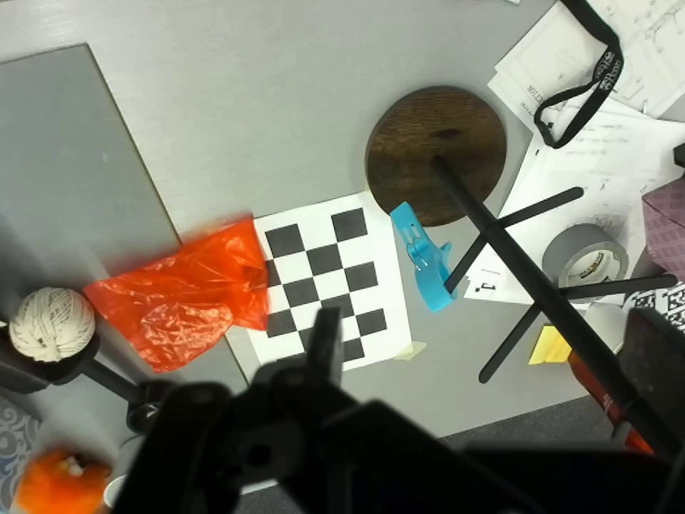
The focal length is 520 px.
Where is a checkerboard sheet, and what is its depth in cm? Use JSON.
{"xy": [326, 278], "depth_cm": 68.1}
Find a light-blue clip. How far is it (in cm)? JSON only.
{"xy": [431, 268], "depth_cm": 48.0}
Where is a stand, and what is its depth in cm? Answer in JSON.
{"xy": [526, 264], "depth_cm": 41.2}
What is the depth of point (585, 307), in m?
0.81
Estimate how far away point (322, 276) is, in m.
0.68
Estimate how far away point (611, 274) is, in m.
0.71
